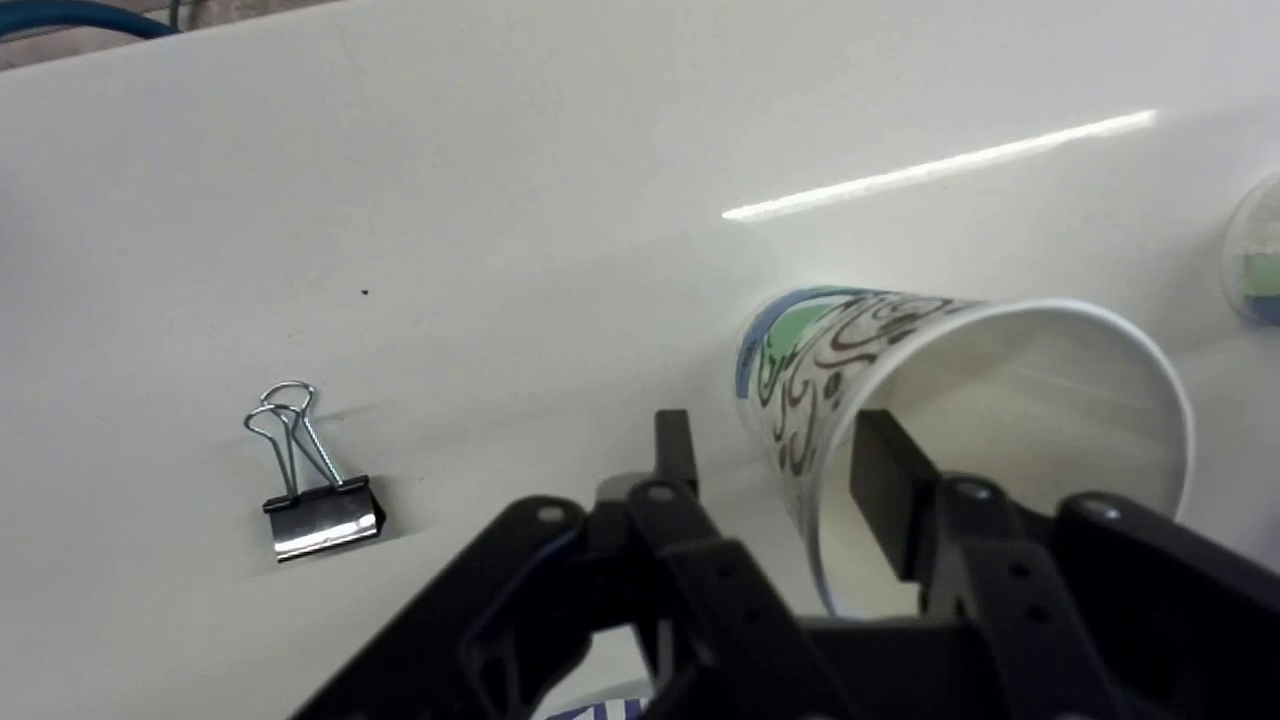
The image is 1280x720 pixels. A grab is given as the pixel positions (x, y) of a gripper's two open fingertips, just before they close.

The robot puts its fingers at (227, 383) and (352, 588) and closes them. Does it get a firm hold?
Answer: Yes

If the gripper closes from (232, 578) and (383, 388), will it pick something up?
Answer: No

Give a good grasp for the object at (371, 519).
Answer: [[219, 495], [430, 533]]

